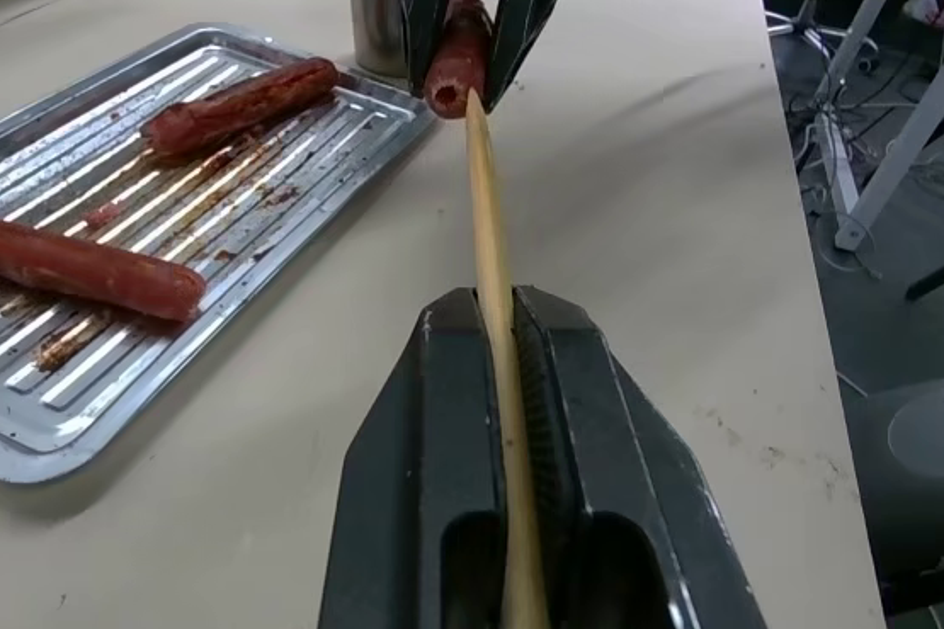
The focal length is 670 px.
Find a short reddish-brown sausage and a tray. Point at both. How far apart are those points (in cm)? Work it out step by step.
Short reddish-brown sausage: at (458, 67), depth ≈ 16.2 cm
Tray: at (21, 378), depth ≈ 17.6 cm
Gap across the image ≈ 14.0 cm
Depth gap = 17.6 − 16.2 = 1.4 cm
Distance = √(gap across the image² + depth gap²) = √(14.0² + 1.4²) = 14.1 cm
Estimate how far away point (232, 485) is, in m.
0.159
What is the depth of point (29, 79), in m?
0.315
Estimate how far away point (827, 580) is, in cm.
14.9
